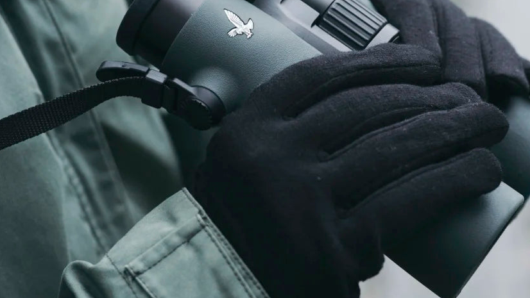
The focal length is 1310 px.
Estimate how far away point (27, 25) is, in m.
0.534
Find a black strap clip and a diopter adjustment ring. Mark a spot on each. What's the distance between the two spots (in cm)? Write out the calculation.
Black strap clip: at (169, 93), depth ~ 48.9 cm
Diopter adjustment ring: at (351, 22), depth ~ 51.8 cm
Difference across the image ~ 7.4 cm
Depth difference = 51.8 - 48.9 = 2.9 cm
Distance = sqrt(difference across the image**2 + depth difference**2) = sqrt(7.4**2 + 2.9**2) = 7.9 cm
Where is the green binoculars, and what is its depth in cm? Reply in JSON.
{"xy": [298, 24], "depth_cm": 51.8}
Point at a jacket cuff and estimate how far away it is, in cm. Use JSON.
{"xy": [212, 297], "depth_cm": 46.3}
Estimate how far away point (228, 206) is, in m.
0.467
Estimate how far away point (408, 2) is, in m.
0.550
